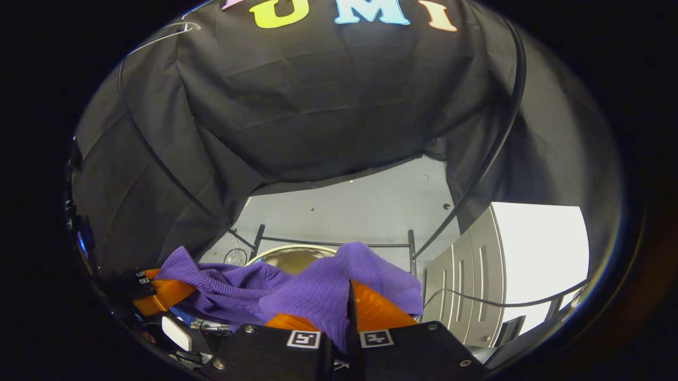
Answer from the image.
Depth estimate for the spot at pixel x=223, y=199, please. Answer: About 97.5 centimeters.
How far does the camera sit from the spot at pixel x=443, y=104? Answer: About 87.9 centimeters.
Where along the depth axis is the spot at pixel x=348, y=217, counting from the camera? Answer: About 99.0 centimeters.
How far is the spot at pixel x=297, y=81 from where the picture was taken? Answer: About 74.9 centimeters.
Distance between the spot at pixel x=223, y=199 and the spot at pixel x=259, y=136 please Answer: About 48.3 centimeters.
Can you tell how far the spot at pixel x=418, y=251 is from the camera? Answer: About 75.2 centimeters.
